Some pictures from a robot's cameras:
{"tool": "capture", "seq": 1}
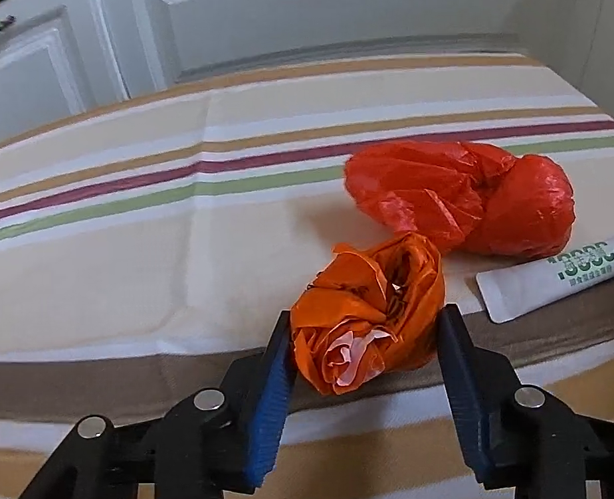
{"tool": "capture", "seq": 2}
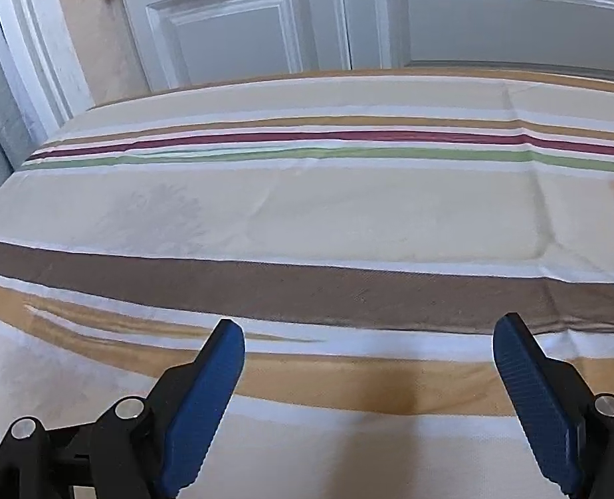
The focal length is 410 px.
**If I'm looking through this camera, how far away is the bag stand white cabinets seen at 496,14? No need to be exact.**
Around 49 cm.

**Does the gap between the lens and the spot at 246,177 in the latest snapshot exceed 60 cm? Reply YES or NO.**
NO

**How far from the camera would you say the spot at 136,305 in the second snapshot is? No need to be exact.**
Looks like 19 cm.

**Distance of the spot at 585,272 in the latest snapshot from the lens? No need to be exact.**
Maybe 15 cm.

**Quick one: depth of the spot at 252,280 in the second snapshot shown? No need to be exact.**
19 cm.

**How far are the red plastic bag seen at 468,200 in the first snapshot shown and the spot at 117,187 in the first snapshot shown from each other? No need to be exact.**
About 20 cm.

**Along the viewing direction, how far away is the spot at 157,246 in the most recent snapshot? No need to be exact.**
Around 22 cm.

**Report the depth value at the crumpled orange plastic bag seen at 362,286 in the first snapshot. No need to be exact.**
It's about 11 cm away.

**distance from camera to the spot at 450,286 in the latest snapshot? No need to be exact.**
It's roughly 17 cm from the lens.

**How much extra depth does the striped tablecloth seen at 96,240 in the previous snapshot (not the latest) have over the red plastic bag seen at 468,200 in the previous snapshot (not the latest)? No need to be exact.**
Around 5 cm deeper.

